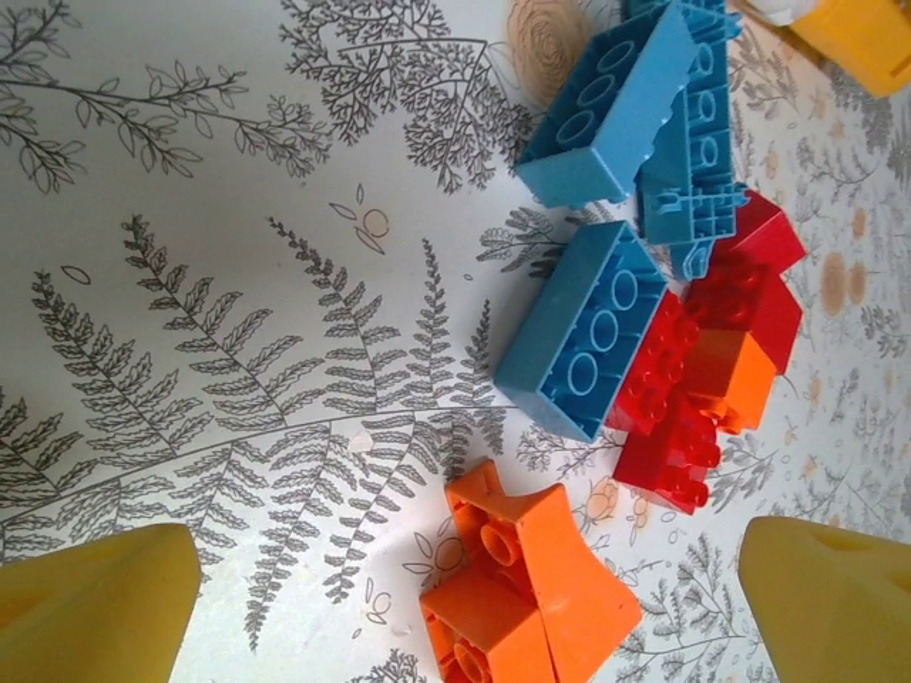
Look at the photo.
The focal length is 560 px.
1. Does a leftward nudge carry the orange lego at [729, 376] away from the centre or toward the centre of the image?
Toward the centre.
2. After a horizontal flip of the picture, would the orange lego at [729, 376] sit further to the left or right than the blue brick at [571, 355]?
Left.
